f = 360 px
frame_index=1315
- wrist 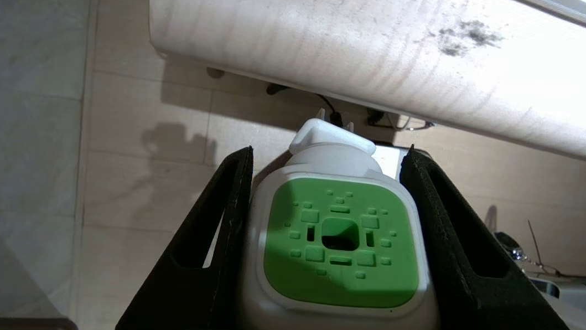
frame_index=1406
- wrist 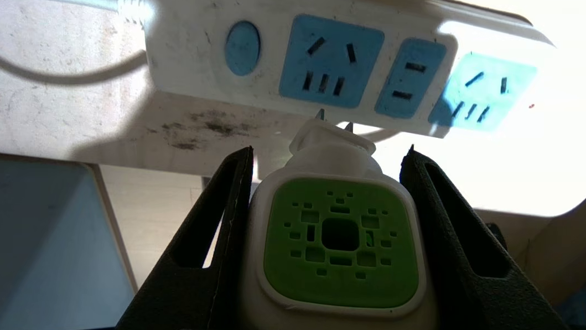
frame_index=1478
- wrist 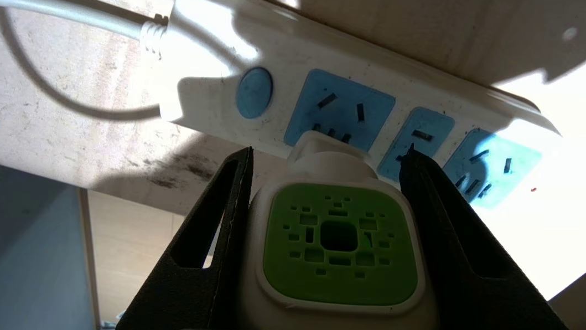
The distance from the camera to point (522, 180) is 6 inches.
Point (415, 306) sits 3 inches from the camera.
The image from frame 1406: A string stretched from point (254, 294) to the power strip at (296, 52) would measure 4 inches.
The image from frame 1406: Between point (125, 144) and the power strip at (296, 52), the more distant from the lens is point (125, 144).
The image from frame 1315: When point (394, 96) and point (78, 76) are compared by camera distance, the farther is point (78, 76).
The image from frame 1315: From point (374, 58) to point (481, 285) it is 9 inches.
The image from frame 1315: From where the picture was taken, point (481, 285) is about 3 inches away.
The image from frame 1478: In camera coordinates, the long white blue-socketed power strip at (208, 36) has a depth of 5 inches.
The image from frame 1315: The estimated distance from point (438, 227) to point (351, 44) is 8 inches.
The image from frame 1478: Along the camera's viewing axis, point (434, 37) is 6 inches out.
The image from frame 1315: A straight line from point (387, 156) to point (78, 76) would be 32 inches long.
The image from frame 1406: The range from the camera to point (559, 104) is 7 inches.
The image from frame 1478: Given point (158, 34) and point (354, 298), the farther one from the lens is point (158, 34).
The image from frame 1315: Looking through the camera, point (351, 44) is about 10 inches away.
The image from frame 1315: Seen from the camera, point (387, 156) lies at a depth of 32 inches.
